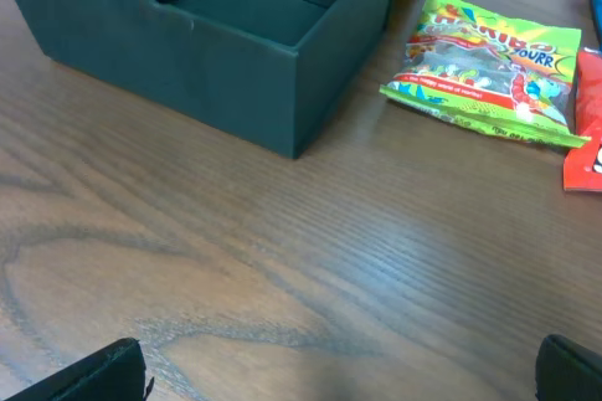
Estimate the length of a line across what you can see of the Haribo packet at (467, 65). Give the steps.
Real size ~ 13.1 cm
Edge pixels: (406, 50), (570, 91)
Apparent size = sqrt((570 - 406)**2 + (91 - 50)**2) = 169 px
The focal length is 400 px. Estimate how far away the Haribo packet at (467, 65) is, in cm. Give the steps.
Depth = focal length * real size / apparent size = 400 * 13.1 / 169 = 31.0 cm
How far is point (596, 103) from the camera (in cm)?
29.0
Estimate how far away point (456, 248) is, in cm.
23.8
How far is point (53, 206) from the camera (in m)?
0.22
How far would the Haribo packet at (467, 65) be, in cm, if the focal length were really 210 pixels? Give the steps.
Depth = focal length * real size / apparent size = 210 * 13.1 / 169 = 16.3 cm
